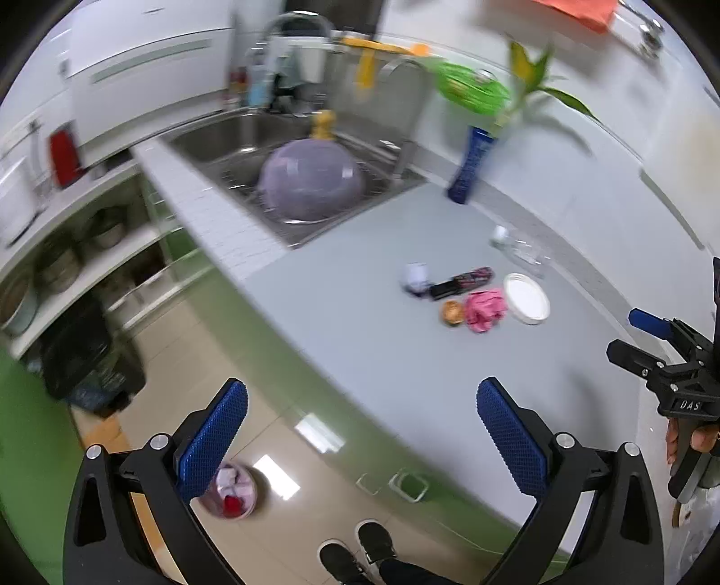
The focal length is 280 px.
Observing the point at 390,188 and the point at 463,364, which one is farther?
the point at 390,188

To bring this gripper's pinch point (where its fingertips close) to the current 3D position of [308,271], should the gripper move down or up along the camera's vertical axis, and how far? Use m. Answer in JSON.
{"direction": "up", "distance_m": 0.081}

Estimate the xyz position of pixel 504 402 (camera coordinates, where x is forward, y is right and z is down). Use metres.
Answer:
(0.088, 0.052, 0.036)

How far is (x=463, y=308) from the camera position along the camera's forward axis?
359 mm

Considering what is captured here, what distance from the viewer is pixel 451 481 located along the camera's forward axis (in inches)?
9.45

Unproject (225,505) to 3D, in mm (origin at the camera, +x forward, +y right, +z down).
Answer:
(696, -484, 702)

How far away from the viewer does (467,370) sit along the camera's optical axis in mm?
320

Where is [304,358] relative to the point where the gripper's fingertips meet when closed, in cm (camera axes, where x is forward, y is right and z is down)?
(16.6, -6.4, 2.4)

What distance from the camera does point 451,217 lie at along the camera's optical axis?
519mm

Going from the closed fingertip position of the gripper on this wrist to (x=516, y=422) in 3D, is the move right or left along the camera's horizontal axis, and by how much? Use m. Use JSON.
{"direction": "right", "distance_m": 0.052}

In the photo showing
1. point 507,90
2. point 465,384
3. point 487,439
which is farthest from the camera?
point 507,90

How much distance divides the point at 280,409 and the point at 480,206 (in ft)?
3.114

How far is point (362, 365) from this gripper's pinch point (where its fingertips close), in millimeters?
171

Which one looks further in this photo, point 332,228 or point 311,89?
point 311,89

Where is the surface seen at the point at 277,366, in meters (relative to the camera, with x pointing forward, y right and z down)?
(0.470, -0.153, 0.109)

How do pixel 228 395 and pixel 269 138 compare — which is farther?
pixel 269 138

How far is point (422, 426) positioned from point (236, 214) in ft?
1.355

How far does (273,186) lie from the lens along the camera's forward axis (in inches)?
18.18

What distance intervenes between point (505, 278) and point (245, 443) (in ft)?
3.334

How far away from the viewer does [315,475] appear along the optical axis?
2.897 ft

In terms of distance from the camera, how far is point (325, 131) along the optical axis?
0.547 metres

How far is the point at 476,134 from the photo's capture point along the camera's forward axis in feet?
1.418

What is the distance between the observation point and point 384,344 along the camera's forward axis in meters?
0.321

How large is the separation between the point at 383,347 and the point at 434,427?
0.357ft

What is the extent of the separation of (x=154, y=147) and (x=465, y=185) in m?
0.857

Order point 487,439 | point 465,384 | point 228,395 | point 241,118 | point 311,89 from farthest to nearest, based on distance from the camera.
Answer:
point 241,118 > point 311,89 > point 465,384 > point 487,439 > point 228,395

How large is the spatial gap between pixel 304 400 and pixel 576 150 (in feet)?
2.431
